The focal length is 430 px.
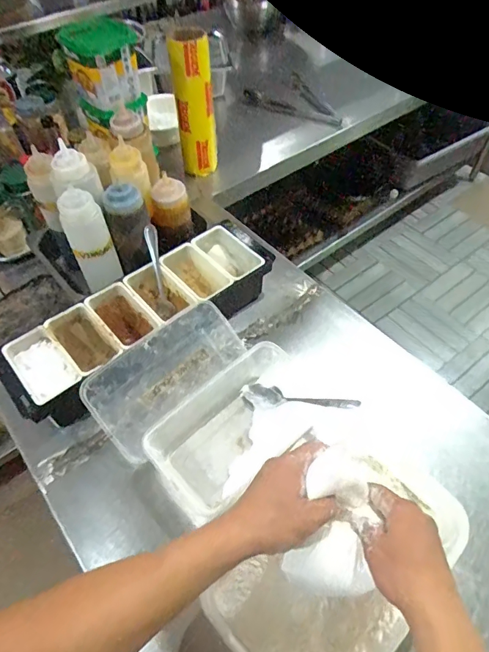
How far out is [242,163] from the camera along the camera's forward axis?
3.940ft

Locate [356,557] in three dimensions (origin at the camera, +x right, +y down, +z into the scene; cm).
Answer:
(11.2, 23.1, 43.1)

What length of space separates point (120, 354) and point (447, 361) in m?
1.400

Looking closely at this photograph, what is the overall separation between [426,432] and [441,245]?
151.8cm

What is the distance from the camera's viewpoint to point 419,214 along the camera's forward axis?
2092mm

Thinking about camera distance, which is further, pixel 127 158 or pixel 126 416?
pixel 127 158

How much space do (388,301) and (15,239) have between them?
144.2cm

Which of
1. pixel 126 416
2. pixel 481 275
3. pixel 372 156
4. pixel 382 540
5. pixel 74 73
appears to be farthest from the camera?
pixel 481 275

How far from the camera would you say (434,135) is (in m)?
1.761

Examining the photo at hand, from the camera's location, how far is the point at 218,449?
2.196 ft

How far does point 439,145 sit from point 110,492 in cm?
183.8

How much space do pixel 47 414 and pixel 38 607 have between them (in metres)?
0.373

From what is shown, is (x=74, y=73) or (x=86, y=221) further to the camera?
(x=74, y=73)

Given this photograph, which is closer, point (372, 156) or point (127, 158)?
point (127, 158)

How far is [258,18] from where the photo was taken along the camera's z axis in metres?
1.550

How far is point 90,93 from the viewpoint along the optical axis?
840 mm

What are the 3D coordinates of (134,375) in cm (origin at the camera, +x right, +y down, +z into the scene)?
(-17.2, 7.8, 67.3)

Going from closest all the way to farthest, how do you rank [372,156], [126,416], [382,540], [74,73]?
[382,540] < [126,416] < [74,73] < [372,156]

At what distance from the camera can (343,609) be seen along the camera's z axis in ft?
1.619

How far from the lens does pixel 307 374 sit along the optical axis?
75.6 cm

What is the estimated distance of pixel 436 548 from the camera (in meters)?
0.400

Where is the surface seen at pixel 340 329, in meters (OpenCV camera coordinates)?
(0.180, 0.006, 0.809)

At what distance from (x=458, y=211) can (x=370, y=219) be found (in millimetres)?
554
